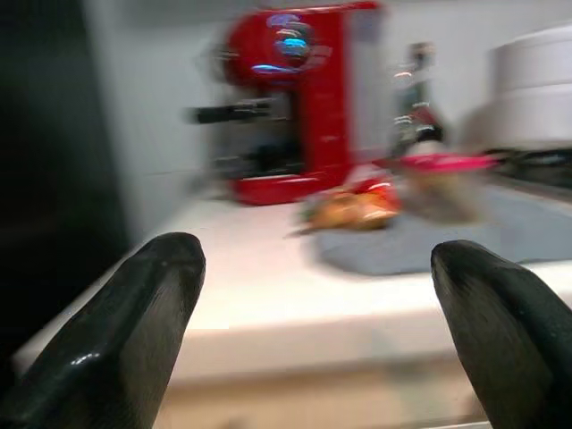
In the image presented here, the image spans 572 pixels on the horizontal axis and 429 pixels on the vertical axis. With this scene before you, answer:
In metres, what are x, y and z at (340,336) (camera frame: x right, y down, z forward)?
(0.033, 0.076, 0.228)

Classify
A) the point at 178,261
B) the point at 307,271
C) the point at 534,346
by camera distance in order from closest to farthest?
1. the point at 534,346
2. the point at 178,261
3. the point at 307,271

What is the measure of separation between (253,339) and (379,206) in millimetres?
189

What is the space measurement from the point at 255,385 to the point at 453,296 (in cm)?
19.0

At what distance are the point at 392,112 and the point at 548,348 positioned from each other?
26.60 inches

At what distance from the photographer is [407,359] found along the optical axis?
0.241 meters

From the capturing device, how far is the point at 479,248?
0.289 ft

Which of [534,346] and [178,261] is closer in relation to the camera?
[534,346]

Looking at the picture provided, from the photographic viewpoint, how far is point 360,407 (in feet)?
0.832

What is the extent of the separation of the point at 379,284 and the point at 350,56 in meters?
0.384

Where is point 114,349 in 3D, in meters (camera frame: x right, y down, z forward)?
(-0.028, 0.021, 0.058)

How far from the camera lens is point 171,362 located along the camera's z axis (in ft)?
0.269

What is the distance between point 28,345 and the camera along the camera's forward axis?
0.681 ft

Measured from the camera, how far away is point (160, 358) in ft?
0.244

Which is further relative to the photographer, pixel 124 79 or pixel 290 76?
pixel 124 79

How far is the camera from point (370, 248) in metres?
0.307

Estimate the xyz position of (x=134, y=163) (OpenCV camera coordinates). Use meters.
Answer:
(-0.339, -0.115, 0.801)

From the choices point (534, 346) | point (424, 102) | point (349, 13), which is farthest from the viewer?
point (424, 102)

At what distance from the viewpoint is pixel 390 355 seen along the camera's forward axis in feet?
0.766

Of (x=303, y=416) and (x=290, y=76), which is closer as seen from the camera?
(x=303, y=416)

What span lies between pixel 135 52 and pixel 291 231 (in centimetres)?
62.1

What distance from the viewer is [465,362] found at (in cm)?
8.6

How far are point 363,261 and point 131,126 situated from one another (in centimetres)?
68.5
